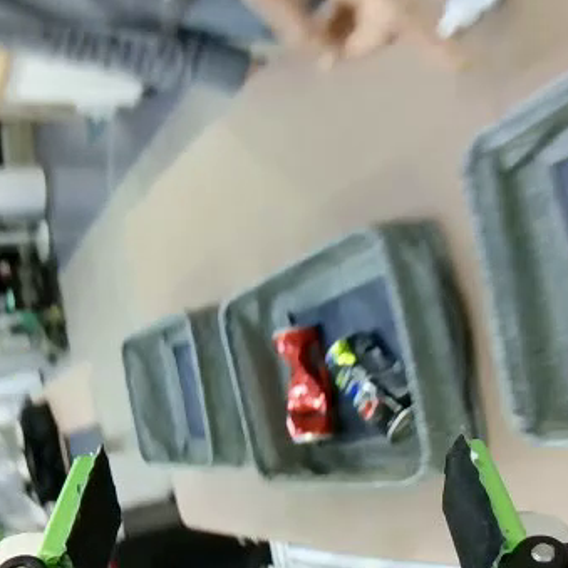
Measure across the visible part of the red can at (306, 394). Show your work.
Physical size ~ 12.6 cm
Edges: (296, 326), (314, 441)
Size in the image = sqrt((314 - 296)**2 + (441 - 326)**2) = 116 px
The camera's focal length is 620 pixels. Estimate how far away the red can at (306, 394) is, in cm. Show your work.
Distance = focal length * physical size / size in the image = 620 * 12.6 / 116 = 67.3 cm
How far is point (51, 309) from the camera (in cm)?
553.6
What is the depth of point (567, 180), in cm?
39.8
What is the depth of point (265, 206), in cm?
76.9
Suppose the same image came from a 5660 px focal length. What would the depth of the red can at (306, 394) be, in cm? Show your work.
Distance = focal length * physical size / size in the image = 5660 * 12.6 / 116 = 614.8 cm
